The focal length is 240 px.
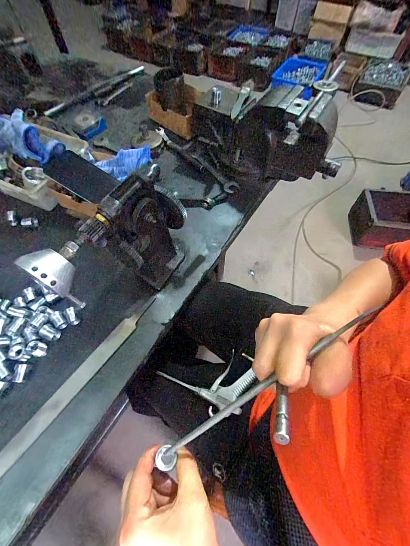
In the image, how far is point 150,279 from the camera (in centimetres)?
41.4

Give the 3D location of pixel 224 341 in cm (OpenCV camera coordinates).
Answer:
(3.9, 14.1, 49.4)

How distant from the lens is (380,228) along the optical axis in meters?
1.138

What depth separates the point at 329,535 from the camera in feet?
0.857

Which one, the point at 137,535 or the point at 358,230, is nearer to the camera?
the point at 137,535

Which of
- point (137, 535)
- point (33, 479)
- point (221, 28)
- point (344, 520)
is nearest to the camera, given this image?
point (137, 535)

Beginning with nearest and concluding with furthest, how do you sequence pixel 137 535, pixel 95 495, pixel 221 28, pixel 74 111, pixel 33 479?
1. pixel 137 535
2. pixel 33 479
3. pixel 221 28
4. pixel 74 111
5. pixel 95 495

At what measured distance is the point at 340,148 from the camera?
58.24 inches

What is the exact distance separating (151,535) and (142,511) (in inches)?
0.63

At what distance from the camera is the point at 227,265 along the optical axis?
1.116 metres

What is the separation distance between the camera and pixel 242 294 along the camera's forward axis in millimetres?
492

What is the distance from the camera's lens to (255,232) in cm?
118.7

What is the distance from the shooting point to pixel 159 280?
1.370ft

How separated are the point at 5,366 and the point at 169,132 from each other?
0.612 meters

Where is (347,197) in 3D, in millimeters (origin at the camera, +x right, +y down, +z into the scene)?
(799, -423, 1360)

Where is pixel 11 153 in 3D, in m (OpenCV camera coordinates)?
(-0.394, -0.243, 0.494)

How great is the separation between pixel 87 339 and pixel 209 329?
0.743 feet

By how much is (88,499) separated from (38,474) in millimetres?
611

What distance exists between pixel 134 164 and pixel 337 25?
2.589 m

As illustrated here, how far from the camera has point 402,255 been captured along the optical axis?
0.316 metres

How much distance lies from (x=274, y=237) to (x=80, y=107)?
0.911 m

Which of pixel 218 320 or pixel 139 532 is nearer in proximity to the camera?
pixel 139 532

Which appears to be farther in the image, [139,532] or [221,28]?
[221,28]
